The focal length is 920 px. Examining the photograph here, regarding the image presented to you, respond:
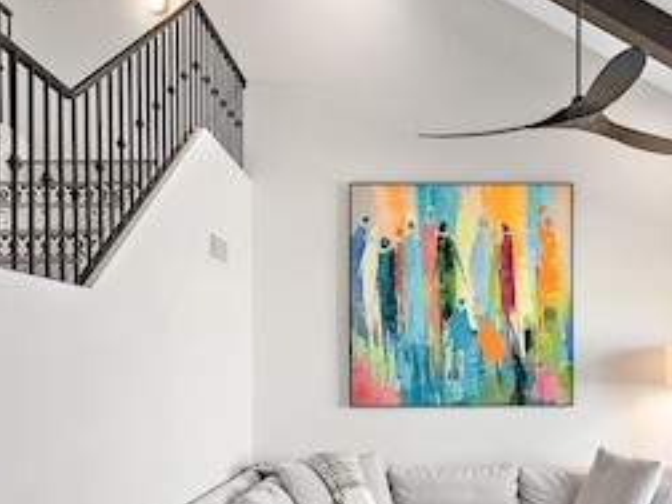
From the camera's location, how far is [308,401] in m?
6.52

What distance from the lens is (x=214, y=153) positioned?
5.70 metres

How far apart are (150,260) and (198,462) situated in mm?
1359

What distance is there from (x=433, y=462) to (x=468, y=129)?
2.39m

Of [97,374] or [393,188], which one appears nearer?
[97,374]

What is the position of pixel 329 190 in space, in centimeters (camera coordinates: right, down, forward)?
(-3, -42, 668)

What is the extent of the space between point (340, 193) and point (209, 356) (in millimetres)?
1741

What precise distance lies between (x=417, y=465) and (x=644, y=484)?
1582 mm

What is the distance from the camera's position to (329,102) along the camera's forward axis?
6757mm

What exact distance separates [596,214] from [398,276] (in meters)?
1.48

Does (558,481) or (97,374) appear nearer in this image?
(97,374)

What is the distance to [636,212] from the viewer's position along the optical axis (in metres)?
6.48

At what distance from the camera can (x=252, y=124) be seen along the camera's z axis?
680 cm

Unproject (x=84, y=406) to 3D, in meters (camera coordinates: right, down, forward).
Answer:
(-0.96, 0.60, 3.61)

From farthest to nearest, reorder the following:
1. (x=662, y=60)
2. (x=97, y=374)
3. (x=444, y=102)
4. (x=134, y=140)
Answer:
(x=444, y=102) → (x=662, y=60) → (x=134, y=140) → (x=97, y=374)

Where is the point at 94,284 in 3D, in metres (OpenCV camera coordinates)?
(-0.95, 0.14, 3.79)

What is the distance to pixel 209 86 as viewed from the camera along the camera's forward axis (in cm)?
603

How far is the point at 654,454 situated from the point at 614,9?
304cm

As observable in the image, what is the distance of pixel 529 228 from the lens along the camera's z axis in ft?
21.3

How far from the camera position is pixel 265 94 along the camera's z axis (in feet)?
22.4

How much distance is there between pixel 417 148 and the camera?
6646 mm

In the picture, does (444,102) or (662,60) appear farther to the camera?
(444,102)

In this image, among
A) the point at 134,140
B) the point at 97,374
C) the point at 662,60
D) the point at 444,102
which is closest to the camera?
the point at 97,374
